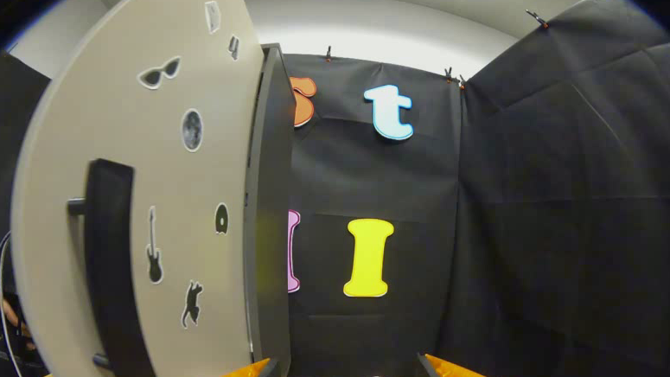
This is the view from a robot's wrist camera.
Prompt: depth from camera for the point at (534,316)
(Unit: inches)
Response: Roughly 8.3 inches from the viewpoint.

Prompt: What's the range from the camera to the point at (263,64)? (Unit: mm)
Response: It's about 189 millimeters away.

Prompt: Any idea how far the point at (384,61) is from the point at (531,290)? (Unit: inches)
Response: approx 17.6 inches

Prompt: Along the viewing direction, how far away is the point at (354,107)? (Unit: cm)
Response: Close to 40.4 centimeters.

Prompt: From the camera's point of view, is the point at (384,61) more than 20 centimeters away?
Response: Yes

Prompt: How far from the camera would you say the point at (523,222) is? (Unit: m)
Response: I'd estimate 0.263 meters.

